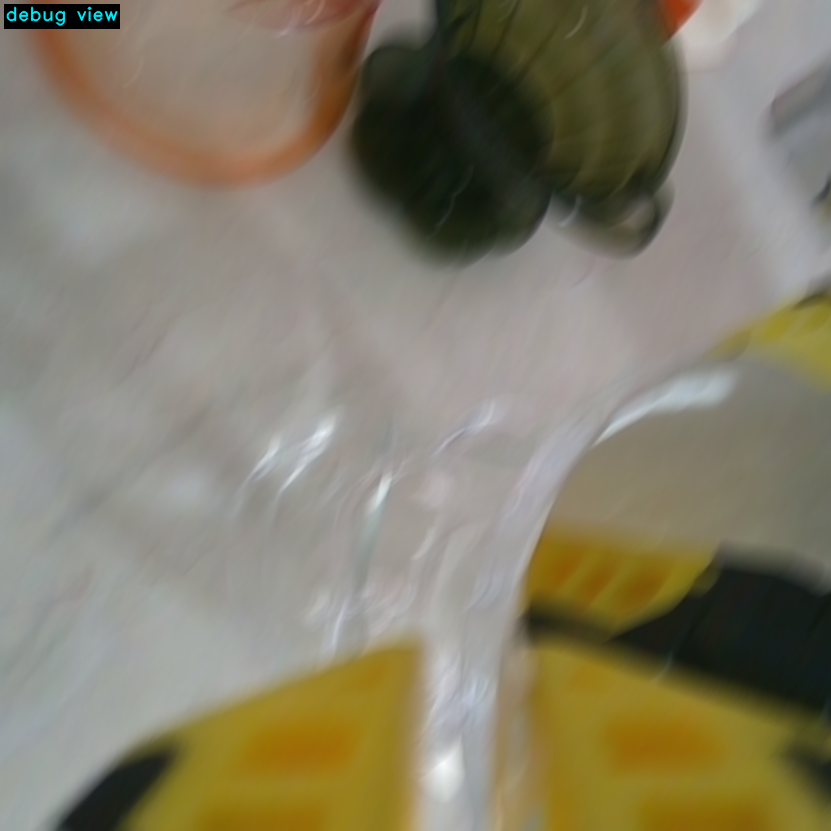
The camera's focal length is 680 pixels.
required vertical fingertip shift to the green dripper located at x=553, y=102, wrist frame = Up by 67 millimetres.
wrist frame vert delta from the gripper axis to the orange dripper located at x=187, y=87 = Up by 73 millimetres.
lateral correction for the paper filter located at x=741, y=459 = Right.
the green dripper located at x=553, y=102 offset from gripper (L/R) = Right by 33 millimetres.
